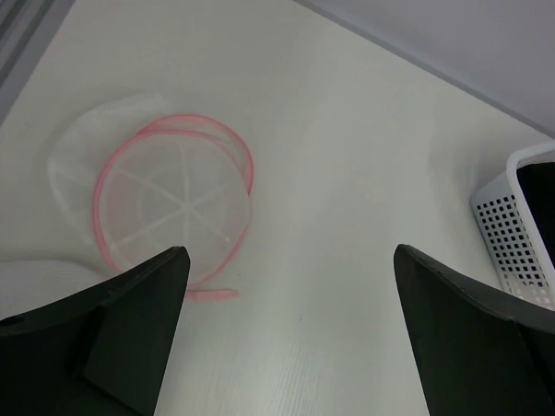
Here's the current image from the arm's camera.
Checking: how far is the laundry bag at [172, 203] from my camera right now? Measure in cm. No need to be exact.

39 centimetres

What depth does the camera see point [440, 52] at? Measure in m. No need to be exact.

0.57 metres

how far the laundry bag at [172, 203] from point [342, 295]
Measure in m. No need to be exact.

0.22 metres

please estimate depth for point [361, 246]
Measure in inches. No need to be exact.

18 inches

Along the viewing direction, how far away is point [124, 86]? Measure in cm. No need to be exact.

41 centimetres

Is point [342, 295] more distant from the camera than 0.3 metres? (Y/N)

Y

